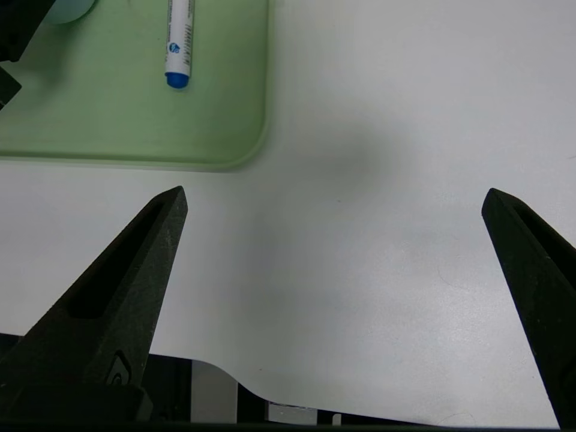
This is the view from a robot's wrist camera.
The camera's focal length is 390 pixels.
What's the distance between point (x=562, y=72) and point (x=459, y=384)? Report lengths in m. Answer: ~0.208 m
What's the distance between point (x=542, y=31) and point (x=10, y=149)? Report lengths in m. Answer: ~0.384 m
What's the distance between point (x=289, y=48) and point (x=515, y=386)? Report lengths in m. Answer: ~0.269 m
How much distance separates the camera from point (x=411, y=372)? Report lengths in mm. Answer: ~261 mm
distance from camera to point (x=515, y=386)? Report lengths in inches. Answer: ~9.8 in
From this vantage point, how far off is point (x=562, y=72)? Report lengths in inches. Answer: ~9.0 in
